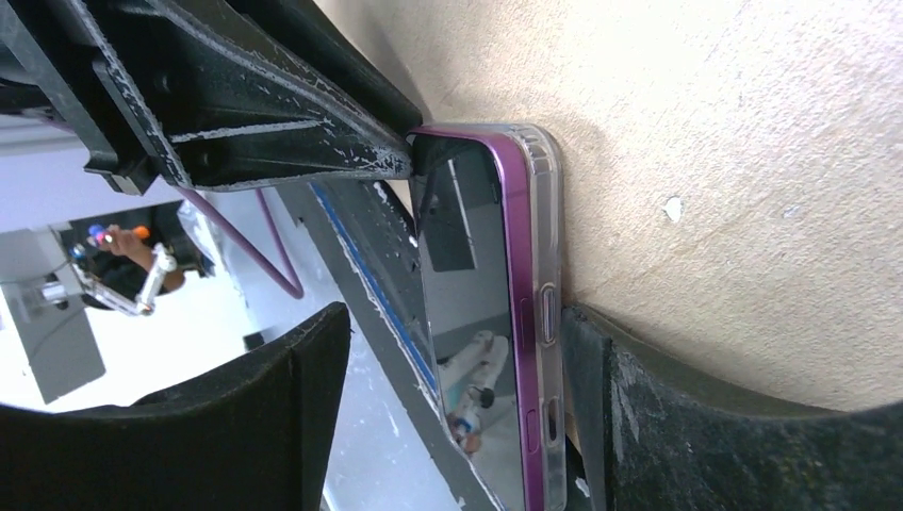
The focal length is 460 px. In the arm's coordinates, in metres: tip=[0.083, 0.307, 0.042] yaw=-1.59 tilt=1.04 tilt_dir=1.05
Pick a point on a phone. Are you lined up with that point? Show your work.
Phone: at (487, 176)
Going straight down, the gripper lands at: (472, 304)
Offset right in the image ≈ 0.007 m
Offset up in the image ≈ 0.045 m
Image right, in the arm's axes = (cos(yaw), sin(yaw)) = (cos(-1.59), sin(-1.59)) = (-0.019, -1.000)
Image up, in the arm's axes = (-sin(yaw), cos(yaw)) = (1.000, -0.019)
Move = offset right × image right + offset up × image up = 0.007 × (-0.019, -1.000) + 0.045 × (1.000, -0.019) = (0.045, -0.008) m
New position = tip + move = (0.083, 0.307) + (0.045, -0.008) = (0.128, 0.299) m
Length of the move = √(0.045² + (-0.008)²) = 0.046 m
Lined up (within 0.02 m)? 0.046 ≥ 0.02, so no
